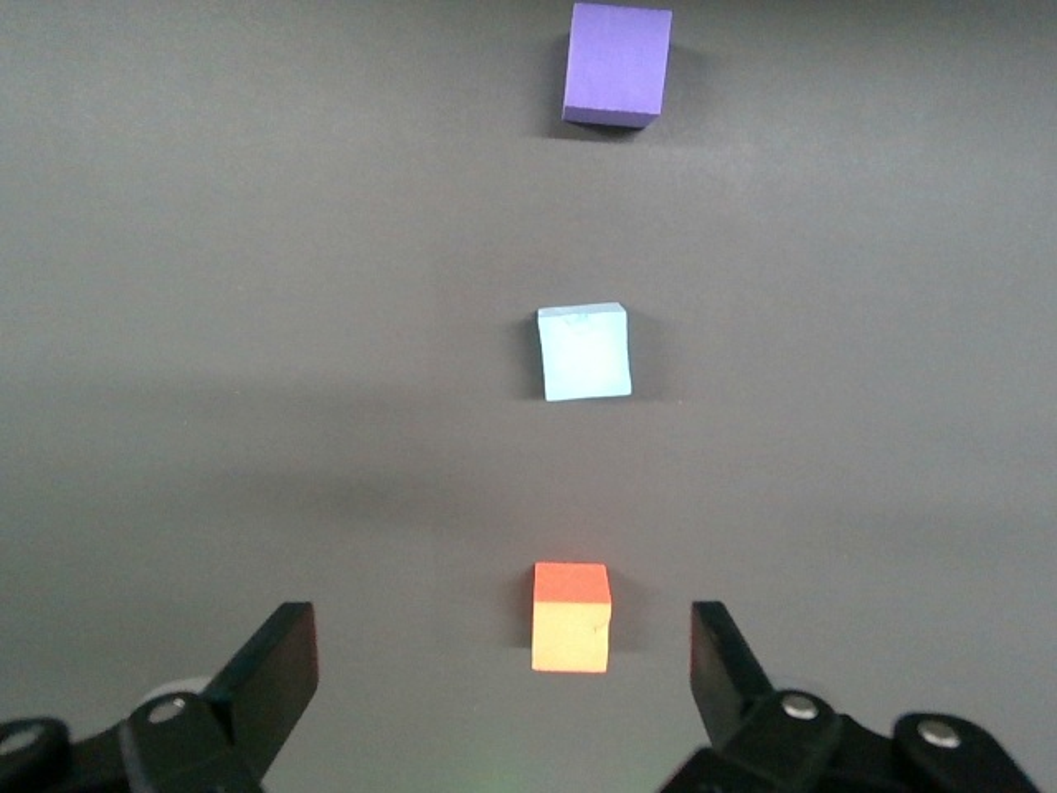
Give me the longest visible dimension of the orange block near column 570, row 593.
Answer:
~8.5 cm.
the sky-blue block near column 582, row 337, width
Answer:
~5.9 cm.
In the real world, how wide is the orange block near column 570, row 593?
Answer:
~6.0 cm.
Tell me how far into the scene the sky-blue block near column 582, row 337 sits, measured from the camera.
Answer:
~44.7 cm.
